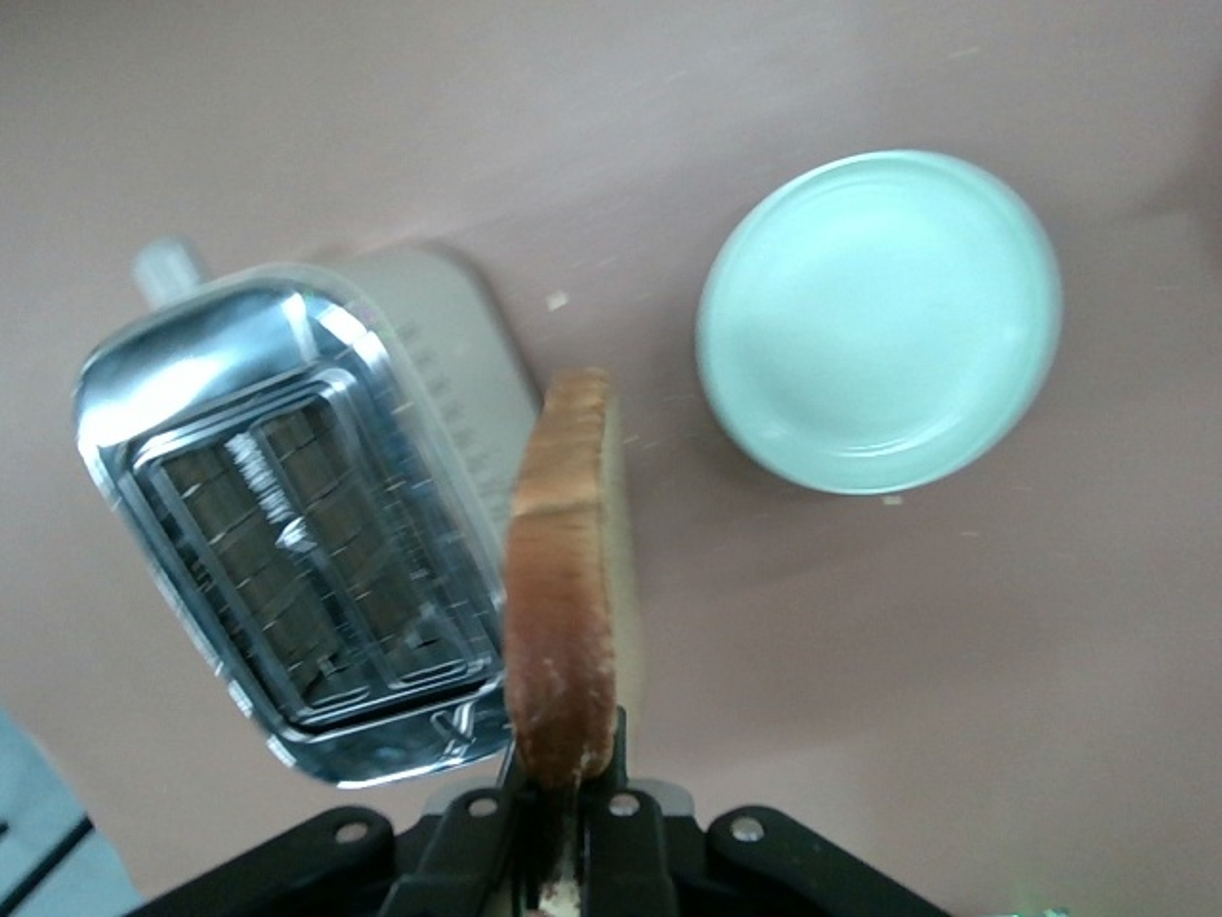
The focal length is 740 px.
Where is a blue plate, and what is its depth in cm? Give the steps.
Position in the image: (881, 306)
Endpoints: (712, 406), (1047, 239)
Apparent size = √((1047 - 712)² + (406 - 239)²) = 374 px
Actual size ≈ 20.5 cm
Depth = focal length × actual size / apparent size = 740 × 20.5 / 374 = 40.6 cm
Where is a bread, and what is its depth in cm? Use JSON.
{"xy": [569, 591], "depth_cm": 12.2}
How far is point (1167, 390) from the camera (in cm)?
44.9
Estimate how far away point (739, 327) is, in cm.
44.2
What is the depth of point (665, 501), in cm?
50.1
